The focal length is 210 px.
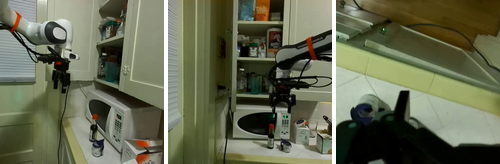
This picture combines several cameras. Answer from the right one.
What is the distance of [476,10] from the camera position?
1318 mm

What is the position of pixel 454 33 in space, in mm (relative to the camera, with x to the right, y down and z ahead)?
(245, -322, 1361)

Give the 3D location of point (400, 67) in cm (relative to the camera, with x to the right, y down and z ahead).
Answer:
(-4.2, -3.5, 48.2)

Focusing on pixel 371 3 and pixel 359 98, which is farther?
pixel 371 3

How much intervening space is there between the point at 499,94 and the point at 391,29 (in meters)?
0.631

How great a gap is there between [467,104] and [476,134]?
0.320 ft

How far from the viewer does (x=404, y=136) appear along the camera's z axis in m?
0.094

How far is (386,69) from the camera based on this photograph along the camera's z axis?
48.4cm

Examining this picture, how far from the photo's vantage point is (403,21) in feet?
4.384

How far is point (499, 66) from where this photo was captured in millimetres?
981

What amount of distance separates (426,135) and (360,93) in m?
0.437

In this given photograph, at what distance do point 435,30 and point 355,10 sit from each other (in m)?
0.505

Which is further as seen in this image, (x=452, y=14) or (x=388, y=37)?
(x=452, y=14)

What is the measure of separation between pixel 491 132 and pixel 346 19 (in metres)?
0.638

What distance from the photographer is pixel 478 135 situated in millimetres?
552

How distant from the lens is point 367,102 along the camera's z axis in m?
0.461

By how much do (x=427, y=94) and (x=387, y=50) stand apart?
171mm

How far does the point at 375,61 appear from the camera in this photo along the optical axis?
1.566ft

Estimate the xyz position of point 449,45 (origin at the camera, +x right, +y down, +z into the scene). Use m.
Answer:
(0.201, -0.230, 1.299)

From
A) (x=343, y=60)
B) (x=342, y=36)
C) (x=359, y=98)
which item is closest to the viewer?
(x=343, y=60)

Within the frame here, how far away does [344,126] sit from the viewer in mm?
108

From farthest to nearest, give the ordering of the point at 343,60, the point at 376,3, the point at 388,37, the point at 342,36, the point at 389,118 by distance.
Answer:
the point at 376,3 → the point at 388,37 → the point at 342,36 → the point at 343,60 → the point at 389,118

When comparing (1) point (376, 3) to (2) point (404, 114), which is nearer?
(2) point (404, 114)
